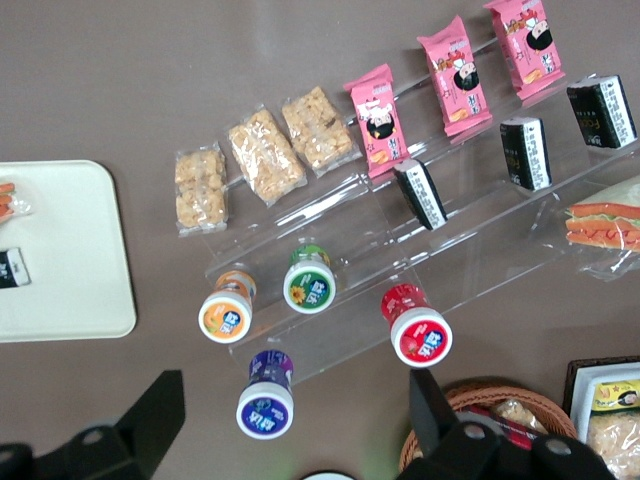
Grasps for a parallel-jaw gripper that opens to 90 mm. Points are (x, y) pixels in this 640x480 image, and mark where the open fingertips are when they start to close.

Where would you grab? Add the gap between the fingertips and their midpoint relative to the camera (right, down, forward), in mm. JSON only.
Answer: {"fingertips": [[397, 204], [437, 182]], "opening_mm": 52, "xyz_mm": [107, -54, 443]}

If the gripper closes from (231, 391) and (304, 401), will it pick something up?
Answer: Yes

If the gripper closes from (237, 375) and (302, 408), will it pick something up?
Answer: Yes

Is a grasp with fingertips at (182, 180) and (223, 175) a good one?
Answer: No

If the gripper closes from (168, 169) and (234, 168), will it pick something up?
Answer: Yes

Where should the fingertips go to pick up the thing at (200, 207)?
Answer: [[172, 193], [234, 187]]

